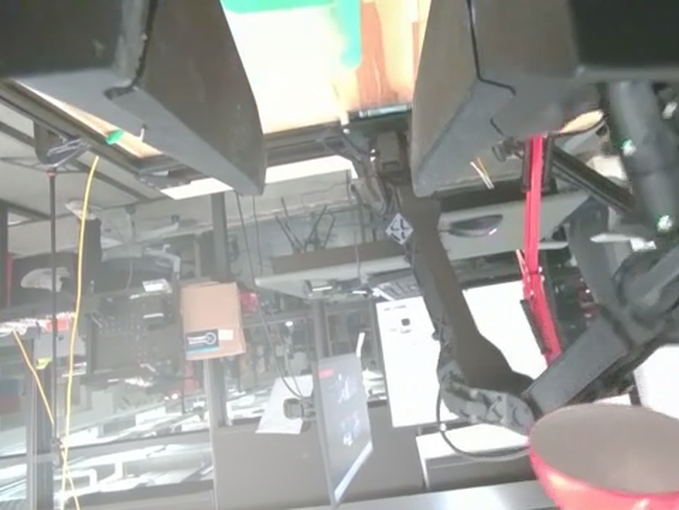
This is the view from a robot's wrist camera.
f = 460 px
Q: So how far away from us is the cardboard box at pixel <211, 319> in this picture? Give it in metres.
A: 2.32
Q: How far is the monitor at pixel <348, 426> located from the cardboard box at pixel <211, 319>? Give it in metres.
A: 1.30
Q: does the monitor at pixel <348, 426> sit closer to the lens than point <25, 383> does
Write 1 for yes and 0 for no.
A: 1
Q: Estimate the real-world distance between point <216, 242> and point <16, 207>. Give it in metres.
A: 1.38
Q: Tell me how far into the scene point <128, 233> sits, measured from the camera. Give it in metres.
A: 3.47
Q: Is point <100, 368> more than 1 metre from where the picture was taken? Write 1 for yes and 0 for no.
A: 1
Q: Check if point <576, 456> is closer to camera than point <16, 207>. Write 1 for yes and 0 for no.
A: 1
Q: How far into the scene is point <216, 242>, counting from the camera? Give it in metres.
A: 2.65
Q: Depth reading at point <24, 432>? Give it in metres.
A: 3.84
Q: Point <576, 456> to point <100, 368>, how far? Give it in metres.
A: 2.34
